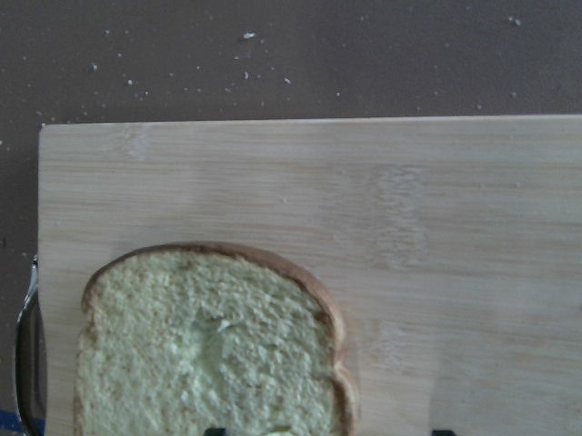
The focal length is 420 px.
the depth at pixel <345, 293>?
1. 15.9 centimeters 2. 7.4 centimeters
1. 15.9 centimeters
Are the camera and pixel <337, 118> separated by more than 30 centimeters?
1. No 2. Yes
1. No
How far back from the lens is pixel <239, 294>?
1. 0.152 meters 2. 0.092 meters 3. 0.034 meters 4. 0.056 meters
1. 0.152 meters
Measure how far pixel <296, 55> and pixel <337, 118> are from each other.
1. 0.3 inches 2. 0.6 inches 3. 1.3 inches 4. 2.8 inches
3. 1.3 inches
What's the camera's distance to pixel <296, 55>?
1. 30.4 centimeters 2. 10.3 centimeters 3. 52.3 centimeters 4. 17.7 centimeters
4. 17.7 centimeters
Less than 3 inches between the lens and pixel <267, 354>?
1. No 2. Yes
1. No
